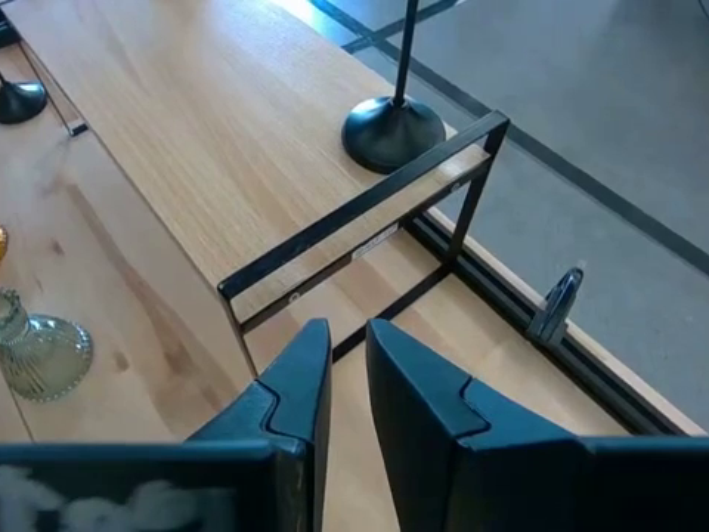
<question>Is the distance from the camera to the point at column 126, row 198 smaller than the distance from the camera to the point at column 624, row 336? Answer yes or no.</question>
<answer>yes</answer>
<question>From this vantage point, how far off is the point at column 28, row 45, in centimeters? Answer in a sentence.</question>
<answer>The camera is 37.3 centimeters from the point at column 28, row 45.</answer>
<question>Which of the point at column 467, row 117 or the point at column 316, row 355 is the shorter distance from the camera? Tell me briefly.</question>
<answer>the point at column 316, row 355</answer>
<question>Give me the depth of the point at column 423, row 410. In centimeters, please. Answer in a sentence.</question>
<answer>It's 7.3 centimeters away.</answer>
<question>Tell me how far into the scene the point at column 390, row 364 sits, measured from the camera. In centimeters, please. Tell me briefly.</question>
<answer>8.7 centimeters from the camera.</answer>
